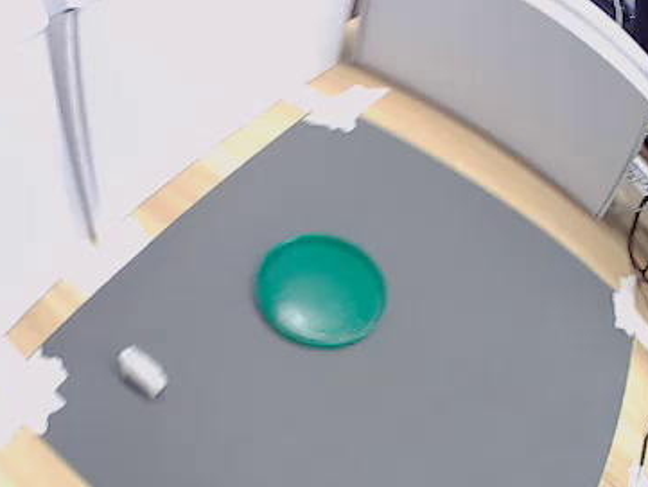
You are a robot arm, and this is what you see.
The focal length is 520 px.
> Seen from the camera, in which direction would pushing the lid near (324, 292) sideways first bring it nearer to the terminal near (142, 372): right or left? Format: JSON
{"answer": "left"}
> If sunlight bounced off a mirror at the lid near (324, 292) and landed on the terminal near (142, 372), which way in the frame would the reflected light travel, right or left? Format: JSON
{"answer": "left"}
